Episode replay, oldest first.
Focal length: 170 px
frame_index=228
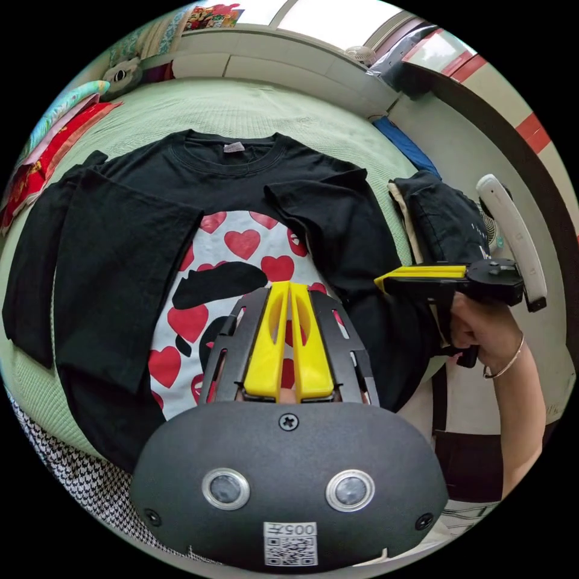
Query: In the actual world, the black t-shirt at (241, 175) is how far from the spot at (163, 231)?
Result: 135 mm
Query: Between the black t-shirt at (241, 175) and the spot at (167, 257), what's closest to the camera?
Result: the spot at (167, 257)
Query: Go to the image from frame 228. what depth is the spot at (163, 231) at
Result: 140 mm
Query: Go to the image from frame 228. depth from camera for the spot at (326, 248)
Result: 205 mm
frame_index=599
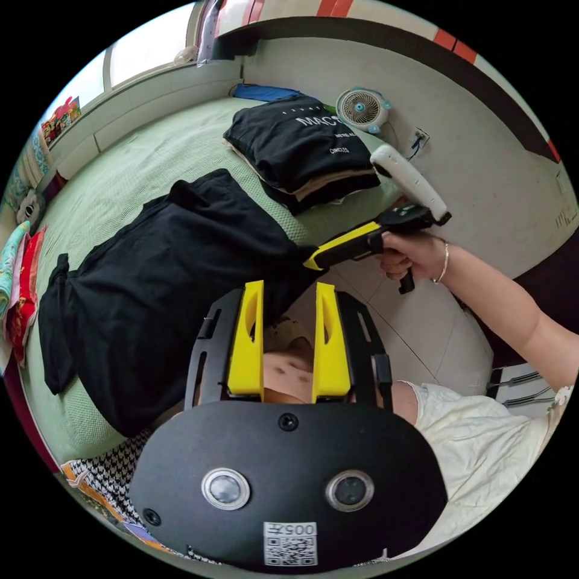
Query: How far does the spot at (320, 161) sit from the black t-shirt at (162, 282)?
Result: 351 mm
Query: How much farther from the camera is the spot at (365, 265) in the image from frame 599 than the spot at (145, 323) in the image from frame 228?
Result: 781 mm
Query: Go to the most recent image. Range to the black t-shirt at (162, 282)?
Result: 231 mm
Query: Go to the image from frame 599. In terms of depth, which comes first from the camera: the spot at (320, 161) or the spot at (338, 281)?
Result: the spot at (320, 161)
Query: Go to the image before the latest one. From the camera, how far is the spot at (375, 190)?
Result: 305 mm
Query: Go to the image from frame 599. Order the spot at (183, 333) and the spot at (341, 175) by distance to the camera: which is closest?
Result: the spot at (183, 333)
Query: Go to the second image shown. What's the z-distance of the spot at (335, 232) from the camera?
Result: 362 mm
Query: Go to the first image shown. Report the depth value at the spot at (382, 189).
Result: 321 mm
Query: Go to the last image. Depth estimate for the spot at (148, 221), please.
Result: 264 mm
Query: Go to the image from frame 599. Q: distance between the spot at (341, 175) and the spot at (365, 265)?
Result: 697 mm
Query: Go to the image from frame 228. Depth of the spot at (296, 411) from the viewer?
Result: 50 mm
